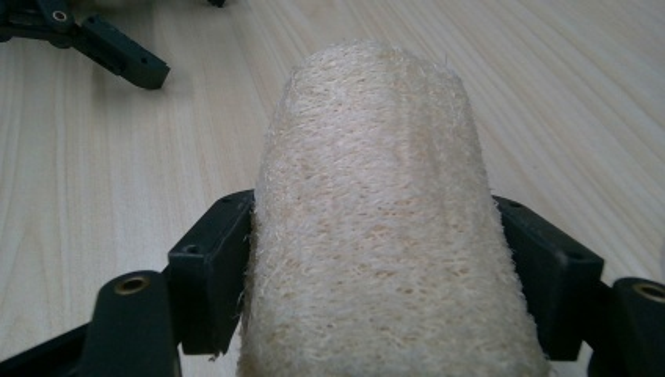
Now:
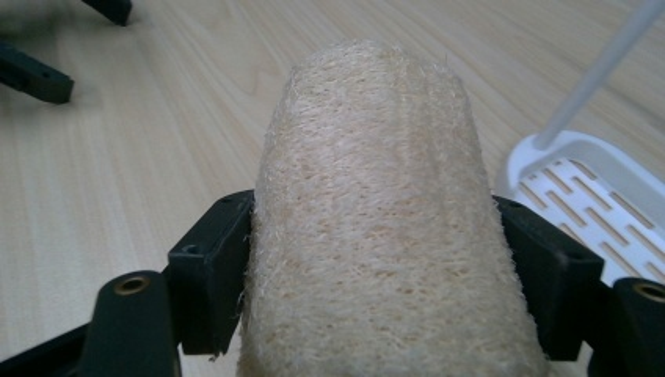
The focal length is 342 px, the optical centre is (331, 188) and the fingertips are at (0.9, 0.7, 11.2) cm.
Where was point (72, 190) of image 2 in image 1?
[158, 191]
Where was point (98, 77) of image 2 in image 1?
[190, 62]
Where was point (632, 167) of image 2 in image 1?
out of view
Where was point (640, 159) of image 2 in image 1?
out of view
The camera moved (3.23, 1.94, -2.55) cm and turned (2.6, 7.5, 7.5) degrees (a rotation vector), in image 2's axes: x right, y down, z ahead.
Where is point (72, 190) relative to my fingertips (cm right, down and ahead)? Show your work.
In image 1: (158, 191)
Lens distortion: small
Corrected for the turn = (158, 191) rotated by (-2.6, -7.5, -7.5) degrees = (100, 235)
Parallax in y = 235 − 190 = 45 px
Pixels from centre = 235 − 188 = 47 px
Depth = (focal length × move down − pixels from centre × move ahead) ÷ parallax = (342 × 1.94 − 47 × (-2.55)) ÷ 45 = (663.48 − (-119.85)) ÷ 45 = 783.33 ÷ 45 = 17.4 cm
Right of the camera = (x − centre x) × depth ÷ focal length = (72 − 331) × 17.4 ÷ 342 = -13.2 cm
Down from the camera = (y − centre y) × depth ÷ focal length = (190 − 188) × 17.4 ÷ 342 = 0.1 cm
Offset = (right, down, depth) − fingertips = (-13.2, 0.1, 17.4) − (0.9, 0.7, 11.2) = (-14.1, -0.6, 6.2) cm
Between the fingers? no
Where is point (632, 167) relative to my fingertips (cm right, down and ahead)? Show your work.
In image 1: out of view, so can't triangulate
Depth by eye ≈ 16.4 cm
Right of the camera ≈ 14.6 cm
Down from the camera ≈ -1.0 cm
Offset = (right, down, depth) − fingertips = (14.6, -1.0, 16.4) − (0.9, 0.7, 11.2) = (13.7, -1.7, 5.2) cm
Between the fingers? no
